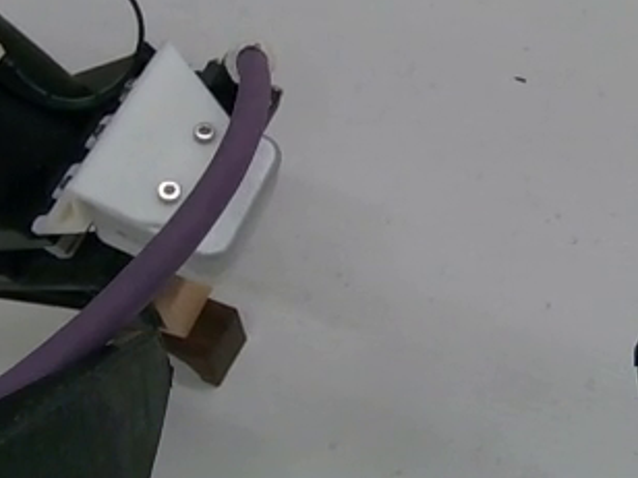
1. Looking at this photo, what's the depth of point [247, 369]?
About 405 millimeters from the camera.
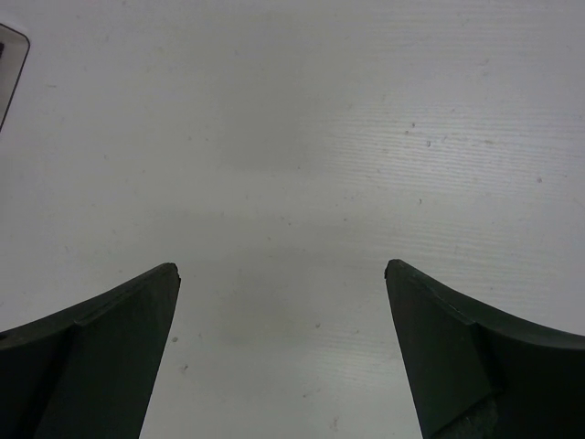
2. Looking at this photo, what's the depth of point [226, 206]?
About 306 millimeters from the camera.
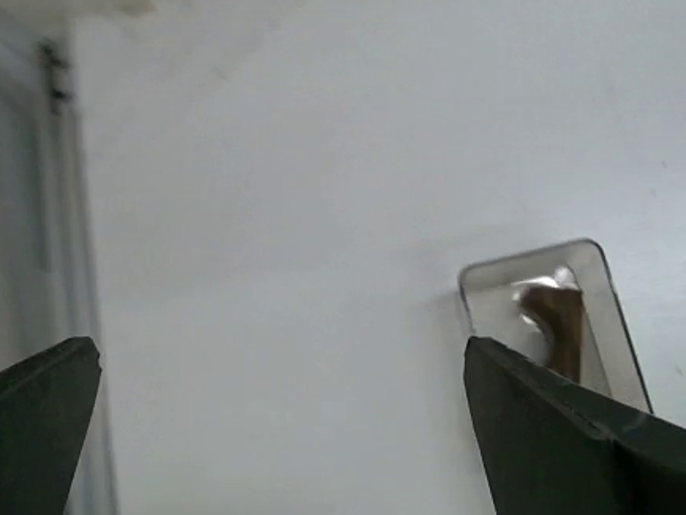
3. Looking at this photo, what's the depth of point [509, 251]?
About 406 millimeters from the camera.
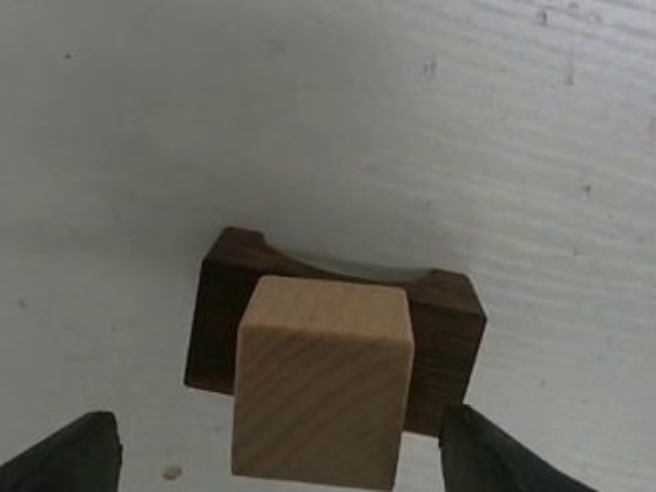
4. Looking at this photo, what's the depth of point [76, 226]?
About 189 millimeters from the camera.
